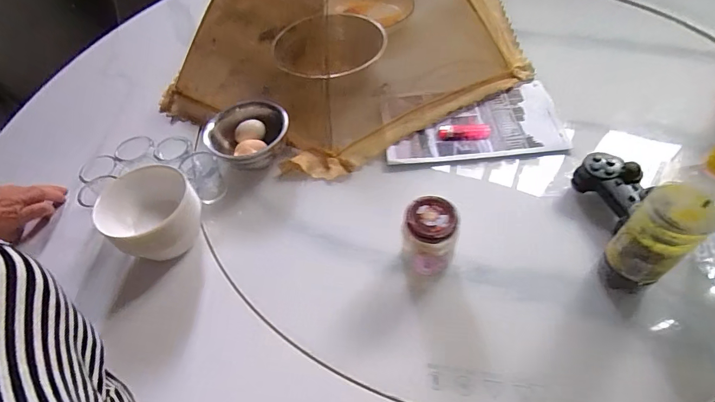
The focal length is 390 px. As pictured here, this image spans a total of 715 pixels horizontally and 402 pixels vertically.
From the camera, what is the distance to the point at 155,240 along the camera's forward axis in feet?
1.584

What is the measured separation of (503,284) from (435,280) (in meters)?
0.084

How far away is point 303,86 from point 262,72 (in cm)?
7.9

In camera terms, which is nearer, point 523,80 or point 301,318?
point 301,318

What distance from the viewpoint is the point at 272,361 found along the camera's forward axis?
44.1 cm

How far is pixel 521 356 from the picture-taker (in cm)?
43.6

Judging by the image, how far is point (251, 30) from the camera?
2.263 ft

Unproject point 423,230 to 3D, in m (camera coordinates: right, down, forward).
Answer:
(0.072, 0.032, 0.423)

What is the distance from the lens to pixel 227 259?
55.2 cm

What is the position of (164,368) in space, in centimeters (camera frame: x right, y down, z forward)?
(-22.1, 19.2, 44.7)

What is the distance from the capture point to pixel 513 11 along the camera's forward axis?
3.629ft

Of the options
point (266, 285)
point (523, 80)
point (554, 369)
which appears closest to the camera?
point (554, 369)

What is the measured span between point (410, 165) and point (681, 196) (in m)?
0.332

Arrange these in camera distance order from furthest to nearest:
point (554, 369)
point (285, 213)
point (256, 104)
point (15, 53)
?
1. point (15, 53)
2. point (256, 104)
3. point (285, 213)
4. point (554, 369)

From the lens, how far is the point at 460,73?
0.754m

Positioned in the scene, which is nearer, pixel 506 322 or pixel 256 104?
pixel 506 322

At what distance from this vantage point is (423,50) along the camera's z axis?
83.4 cm

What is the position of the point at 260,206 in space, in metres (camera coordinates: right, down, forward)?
(-0.148, 0.008, 0.597)

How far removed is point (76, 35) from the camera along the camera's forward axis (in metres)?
1.347

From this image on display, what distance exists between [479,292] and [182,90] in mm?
637

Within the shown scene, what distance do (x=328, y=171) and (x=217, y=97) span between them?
27.5cm

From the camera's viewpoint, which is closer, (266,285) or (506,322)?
(506,322)

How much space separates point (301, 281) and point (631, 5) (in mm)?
1186
